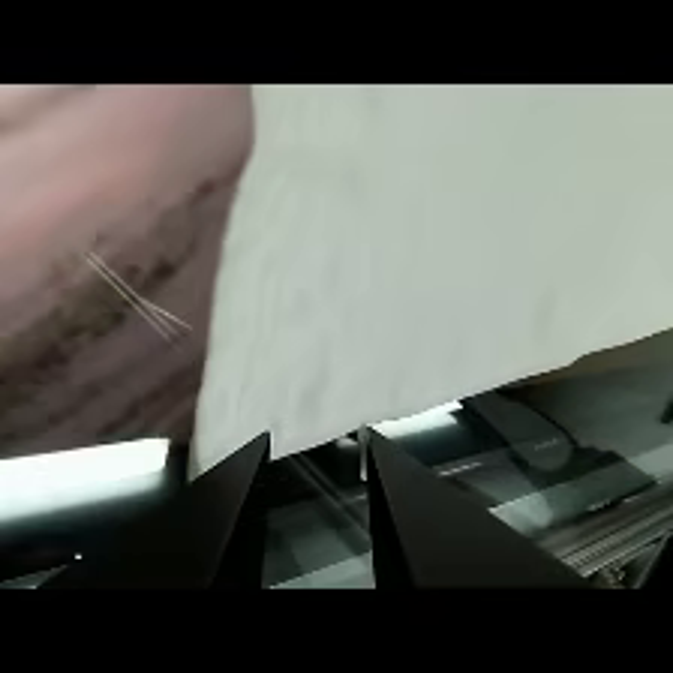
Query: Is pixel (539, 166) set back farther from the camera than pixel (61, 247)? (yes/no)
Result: Yes
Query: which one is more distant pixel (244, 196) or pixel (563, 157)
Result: Pixel (563, 157)
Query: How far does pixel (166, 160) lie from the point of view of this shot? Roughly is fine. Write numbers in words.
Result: Twenty-three centimetres
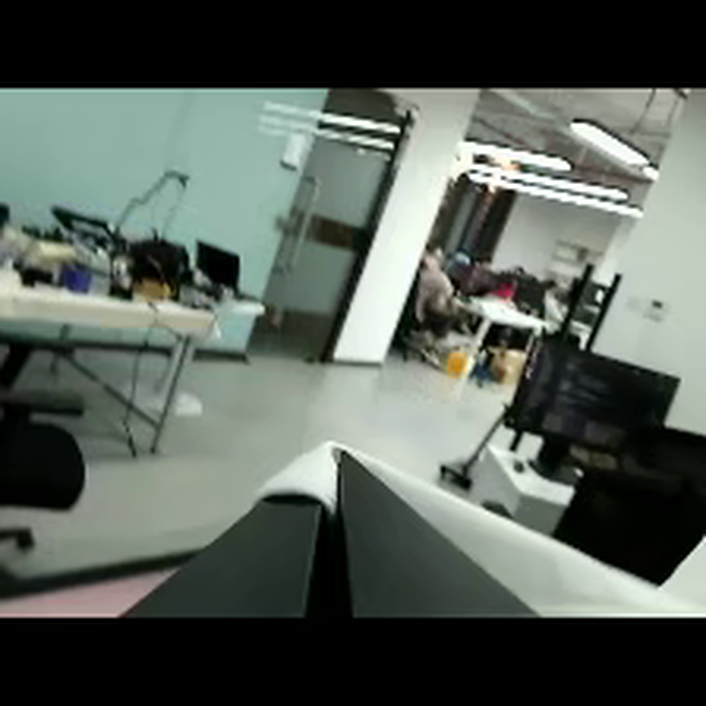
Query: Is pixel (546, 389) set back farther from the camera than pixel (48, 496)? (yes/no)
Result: Yes
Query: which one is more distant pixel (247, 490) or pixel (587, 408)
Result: Pixel (247, 490)
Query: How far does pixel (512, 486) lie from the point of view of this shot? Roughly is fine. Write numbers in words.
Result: Two hundred nineteen centimetres
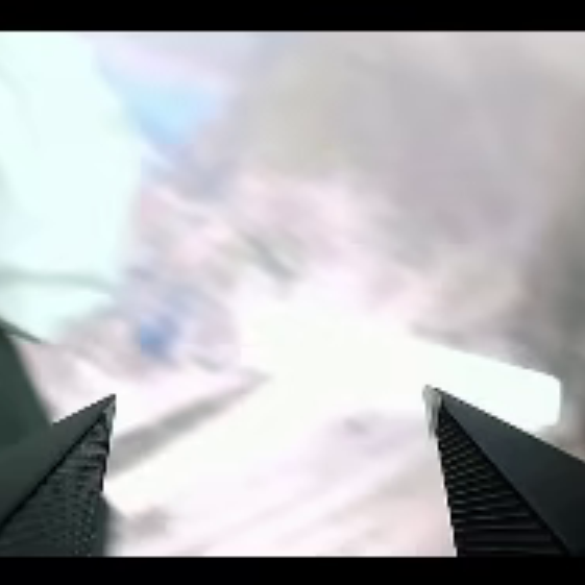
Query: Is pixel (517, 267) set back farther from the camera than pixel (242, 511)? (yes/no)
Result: Yes
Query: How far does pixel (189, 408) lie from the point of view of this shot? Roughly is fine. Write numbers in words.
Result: Forty-four centimetres
